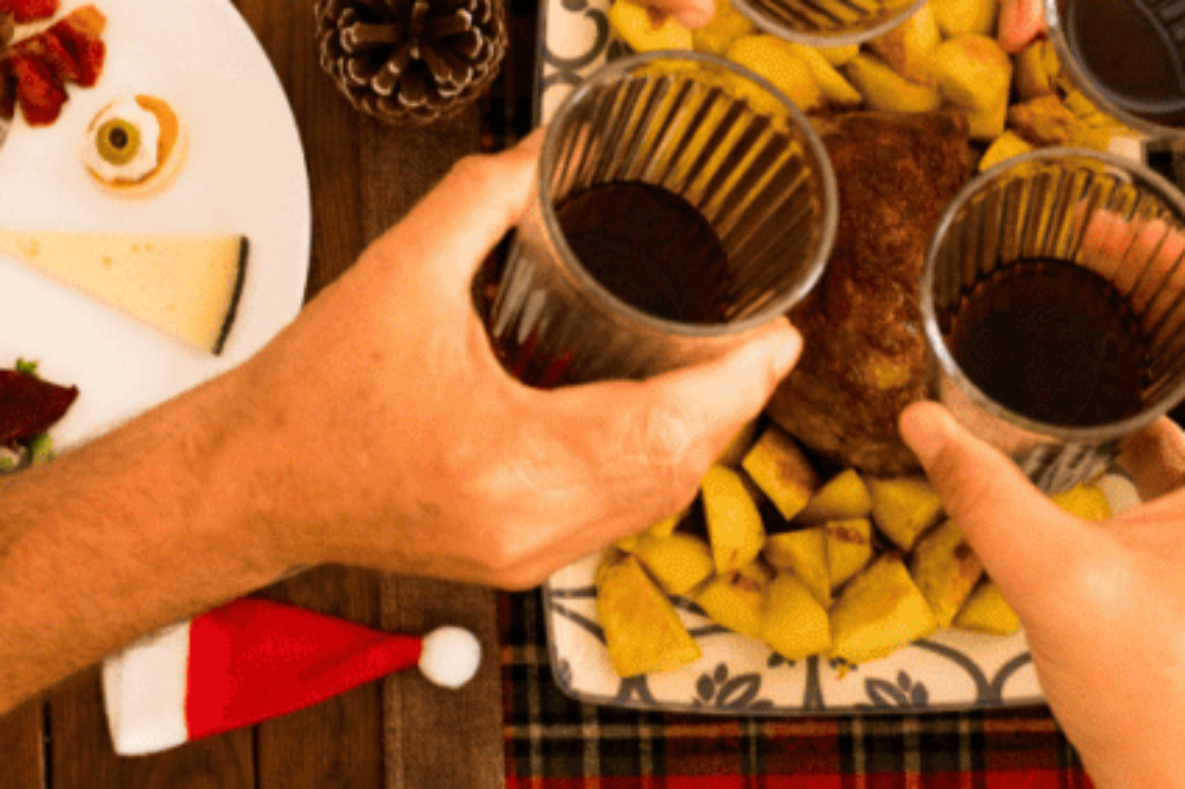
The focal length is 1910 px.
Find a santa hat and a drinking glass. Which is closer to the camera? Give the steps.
Santa hat: pixel (260, 670), depth ≈ 64.3 cm
Drinking glass: pixel (662, 221), depth ≈ 56.6 cm
Compare the depths: 56.6 < 64.3
Closer: drinking glass
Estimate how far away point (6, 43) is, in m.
0.666
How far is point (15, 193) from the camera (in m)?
0.667
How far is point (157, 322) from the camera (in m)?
0.653
